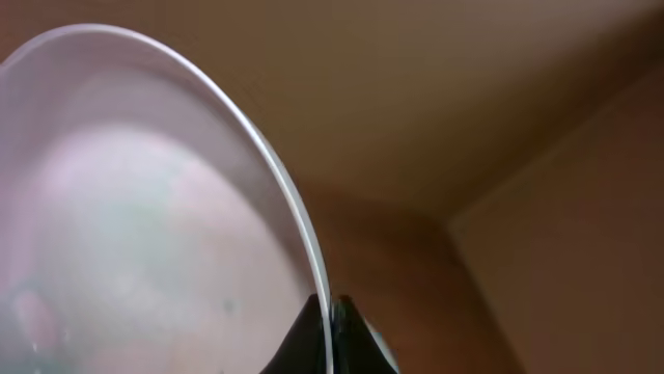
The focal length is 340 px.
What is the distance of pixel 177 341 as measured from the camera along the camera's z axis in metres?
0.129

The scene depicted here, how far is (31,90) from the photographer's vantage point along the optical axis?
0.419 feet

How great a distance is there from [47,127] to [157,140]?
5.5cm

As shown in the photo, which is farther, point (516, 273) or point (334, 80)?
point (516, 273)

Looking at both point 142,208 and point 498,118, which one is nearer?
point 142,208

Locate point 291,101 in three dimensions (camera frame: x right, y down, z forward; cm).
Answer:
(-6.1, -13.6, 54.3)

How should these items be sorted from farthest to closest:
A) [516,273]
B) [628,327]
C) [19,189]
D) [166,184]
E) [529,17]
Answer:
1. [516,273]
2. [628,327]
3. [529,17]
4. [19,189]
5. [166,184]

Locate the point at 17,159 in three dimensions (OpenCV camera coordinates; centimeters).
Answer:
(-13.1, -1.1, 14.0)

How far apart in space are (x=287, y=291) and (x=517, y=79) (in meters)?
0.659

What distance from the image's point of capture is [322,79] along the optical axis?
52.5cm

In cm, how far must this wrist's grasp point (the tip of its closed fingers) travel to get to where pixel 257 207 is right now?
3.7

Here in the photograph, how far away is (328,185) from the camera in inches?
27.60

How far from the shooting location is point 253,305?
0.113 m

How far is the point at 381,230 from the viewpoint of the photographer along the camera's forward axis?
0.710 m

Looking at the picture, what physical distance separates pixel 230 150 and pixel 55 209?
9.6 centimetres

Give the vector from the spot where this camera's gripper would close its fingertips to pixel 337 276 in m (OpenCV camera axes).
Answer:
(0.014, 0.110, 0.441)

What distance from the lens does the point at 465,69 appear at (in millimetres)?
569

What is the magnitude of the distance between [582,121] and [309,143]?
0.583m

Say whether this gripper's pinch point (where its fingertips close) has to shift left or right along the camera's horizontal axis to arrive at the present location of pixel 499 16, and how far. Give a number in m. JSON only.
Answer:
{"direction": "right", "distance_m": 0.262}

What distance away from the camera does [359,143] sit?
64.4cm

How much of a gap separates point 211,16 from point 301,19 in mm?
116

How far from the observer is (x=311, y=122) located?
58.2cm

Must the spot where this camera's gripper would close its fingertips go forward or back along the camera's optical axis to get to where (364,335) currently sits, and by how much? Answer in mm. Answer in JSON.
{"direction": "back", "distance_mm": 27}

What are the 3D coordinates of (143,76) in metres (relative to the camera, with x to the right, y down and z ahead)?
(-0.059, -0.035, 0.107)

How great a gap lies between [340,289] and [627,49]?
0.677 m

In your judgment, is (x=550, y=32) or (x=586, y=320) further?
(x=586, y=320)

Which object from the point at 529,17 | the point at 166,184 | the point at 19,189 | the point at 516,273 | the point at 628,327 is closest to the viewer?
the point at 166,184
